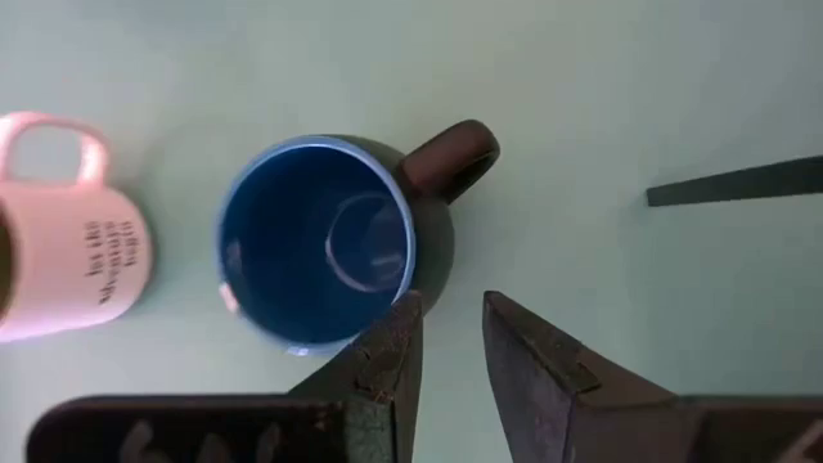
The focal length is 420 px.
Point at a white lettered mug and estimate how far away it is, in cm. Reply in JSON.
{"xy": [58, 245], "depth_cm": 22.4}
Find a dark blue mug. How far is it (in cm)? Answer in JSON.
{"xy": [315, 245], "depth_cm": 21.8}
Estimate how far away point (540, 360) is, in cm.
6.9
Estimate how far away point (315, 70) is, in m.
0.272
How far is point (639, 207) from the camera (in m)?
0.240
